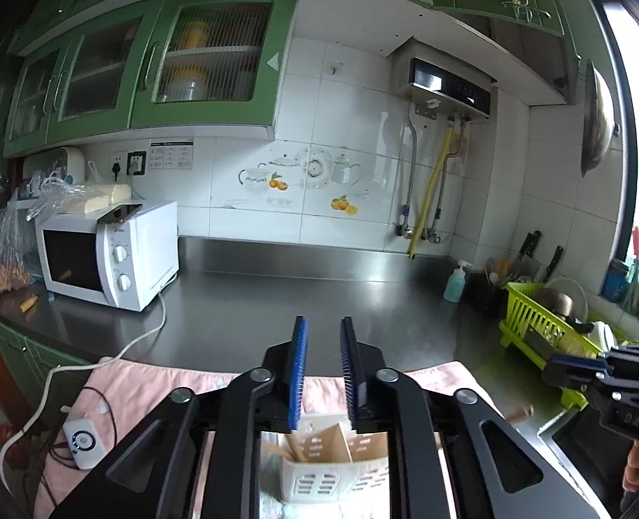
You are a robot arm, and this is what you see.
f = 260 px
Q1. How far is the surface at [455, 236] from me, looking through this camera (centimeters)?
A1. Estimated at 101.4 centimeters.

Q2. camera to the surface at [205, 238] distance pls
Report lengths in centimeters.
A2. Close to 87.3 centimeters.

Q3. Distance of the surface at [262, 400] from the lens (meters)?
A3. The camera is 0.071 meters from the surface at [262, 400].

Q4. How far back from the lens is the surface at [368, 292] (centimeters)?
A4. 91.0 centimeters.

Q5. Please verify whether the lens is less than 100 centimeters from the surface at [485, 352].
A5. Yes.

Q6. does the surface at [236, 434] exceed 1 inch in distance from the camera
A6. Yes.

